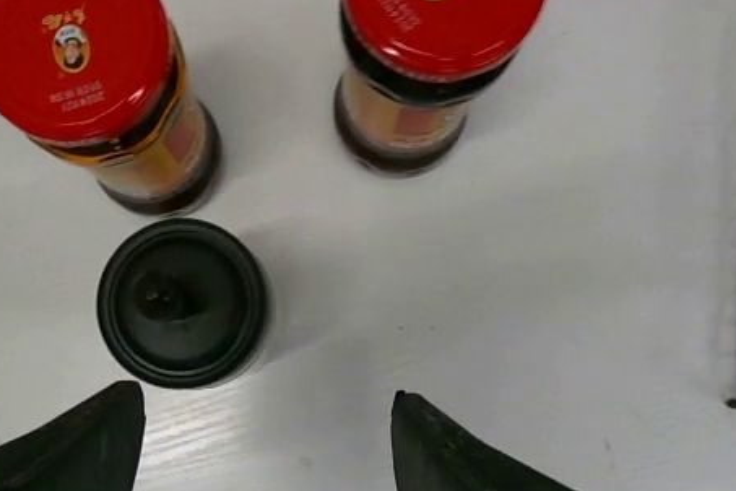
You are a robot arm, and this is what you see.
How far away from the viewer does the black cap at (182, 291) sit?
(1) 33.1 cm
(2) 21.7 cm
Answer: (2)
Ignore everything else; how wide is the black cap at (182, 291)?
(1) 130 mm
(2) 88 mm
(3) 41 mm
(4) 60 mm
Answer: (4)
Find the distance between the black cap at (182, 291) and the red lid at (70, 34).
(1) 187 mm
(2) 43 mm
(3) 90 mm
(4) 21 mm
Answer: (3)
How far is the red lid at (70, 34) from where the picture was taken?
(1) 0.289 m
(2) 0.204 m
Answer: (2)
